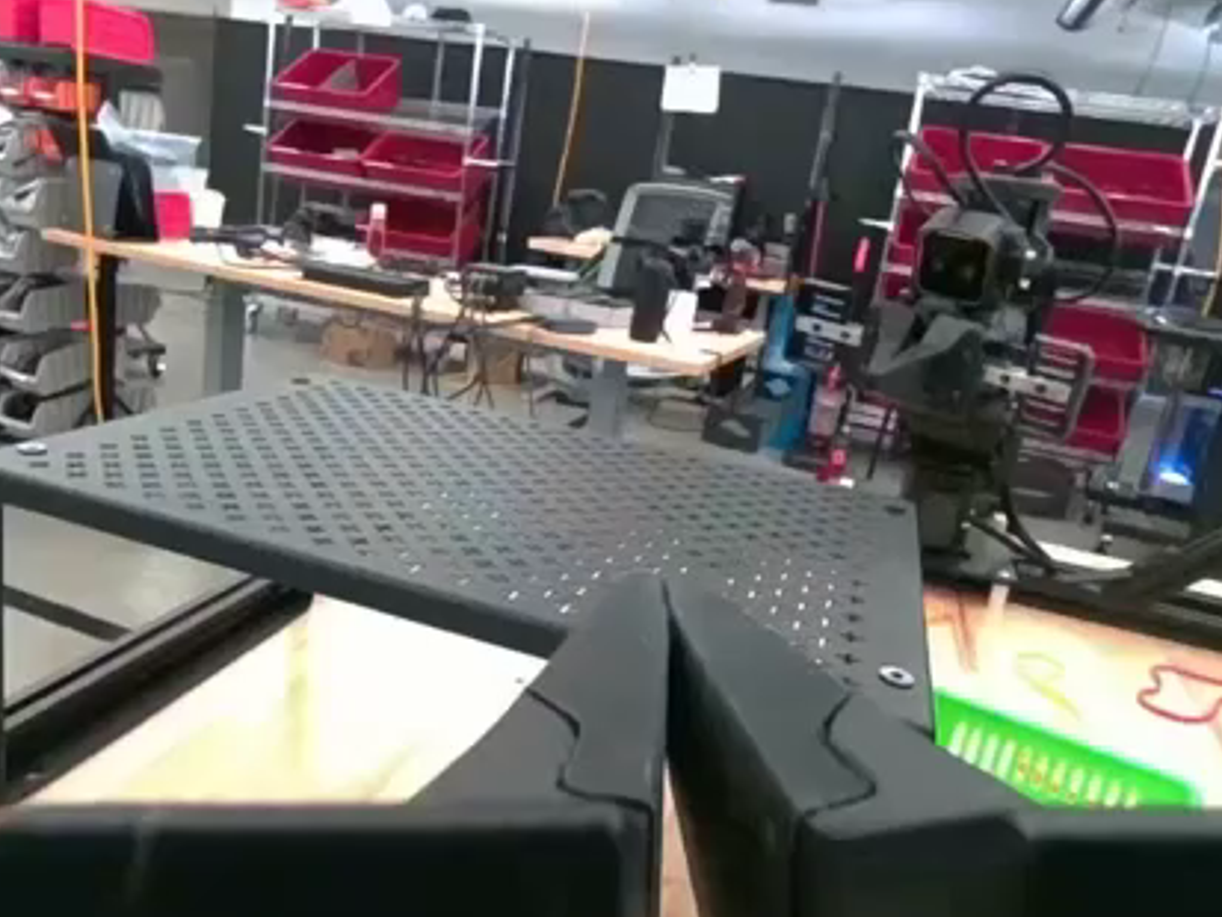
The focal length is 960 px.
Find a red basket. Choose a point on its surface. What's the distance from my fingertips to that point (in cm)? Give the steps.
Where the fingertips would meet: at (664, 626), depth ≈ 11.0 cm
Red basket: at (335, 78), depth ≈ 472.7 cm
Forward = object depth − fingertip depth = 472.7 − 11.0 = 461.7 cm
Right of the fingertips ≈ -119.7 cm
Down from the fingertips ≈ -190.4 cm
Straight-line distance = √(forward² + right² + down²) = √(461.7² + (-119.7)² + (-190.4)²) = 513.6 cm
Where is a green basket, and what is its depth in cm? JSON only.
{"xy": [1057, 770], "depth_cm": 47.8}
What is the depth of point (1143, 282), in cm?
385.0
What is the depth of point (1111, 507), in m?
3.728
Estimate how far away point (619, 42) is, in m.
4.578
